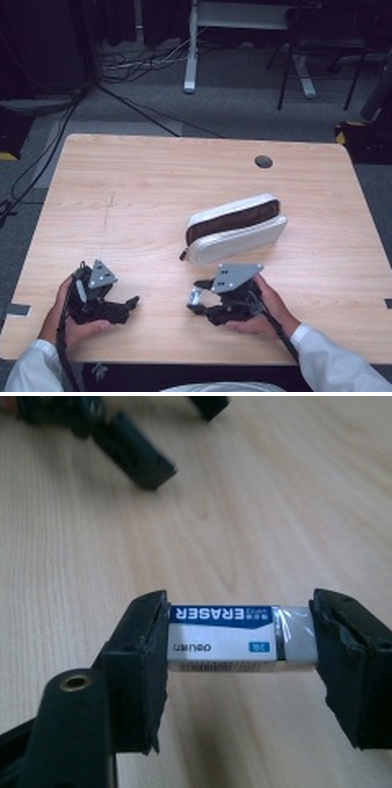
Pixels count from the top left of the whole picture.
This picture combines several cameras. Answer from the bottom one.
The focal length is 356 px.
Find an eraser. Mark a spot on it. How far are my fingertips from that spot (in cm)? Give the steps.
Where the fingertips would meet: at (240, 612), depth ≈ 11.2 cm
Eraser: at (237, 636), depth ≈ 9.1 cm
Ahead = object depth - fingertip depth = 9.1 - 11.2 = -2.1 cm
Right of the fingertips ≈ -0.2 cm
Down from the fingertips ≈ 0.5 cm
Distance = sqrt(ahead^2 + right^2 + down^2) = sqrt((-2.1)^2 + (-0.2)^2 + 0.5^2) = 2.2 cm
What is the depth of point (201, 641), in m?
0.090
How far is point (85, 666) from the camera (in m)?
0.140
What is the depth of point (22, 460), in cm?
21.1
